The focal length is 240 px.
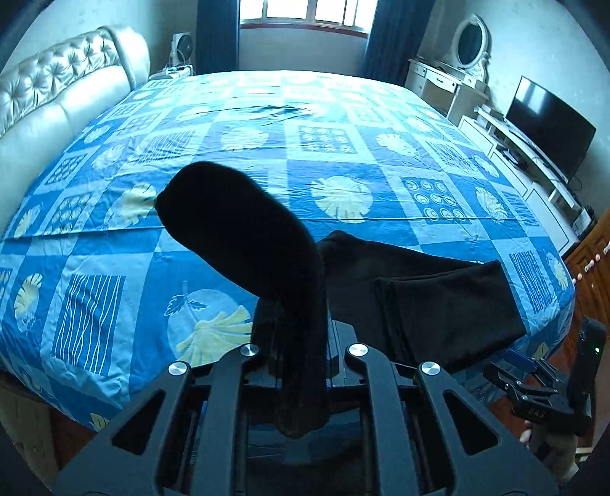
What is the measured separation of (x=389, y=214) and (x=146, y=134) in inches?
28.94

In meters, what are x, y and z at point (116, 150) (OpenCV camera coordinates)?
(-0.580, -0.298, 0.501)

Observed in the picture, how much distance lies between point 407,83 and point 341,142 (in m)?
2.80

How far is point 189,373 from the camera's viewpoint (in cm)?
6.5

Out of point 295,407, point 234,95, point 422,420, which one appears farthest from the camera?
point 234,95

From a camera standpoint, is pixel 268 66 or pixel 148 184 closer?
pixel 148 184

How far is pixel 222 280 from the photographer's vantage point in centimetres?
29.7

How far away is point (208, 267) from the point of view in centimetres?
30.7

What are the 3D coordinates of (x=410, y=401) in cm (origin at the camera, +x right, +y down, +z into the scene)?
(3.6, 5.2, 6.1)

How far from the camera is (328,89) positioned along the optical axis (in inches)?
36.14

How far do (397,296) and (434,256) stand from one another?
11.7 cm

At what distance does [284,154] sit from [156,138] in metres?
0.40

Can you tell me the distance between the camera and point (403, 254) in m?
0.33

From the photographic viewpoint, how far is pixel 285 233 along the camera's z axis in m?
0.11

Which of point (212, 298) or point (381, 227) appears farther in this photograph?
point (381, 227)

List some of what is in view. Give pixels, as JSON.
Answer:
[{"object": "window", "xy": [305, 15]}, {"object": "dark TV", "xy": [549, 130]}, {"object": "low white TV stand", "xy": [534, 160]}]

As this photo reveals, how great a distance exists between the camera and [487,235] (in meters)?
0.42

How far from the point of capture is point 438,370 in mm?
62
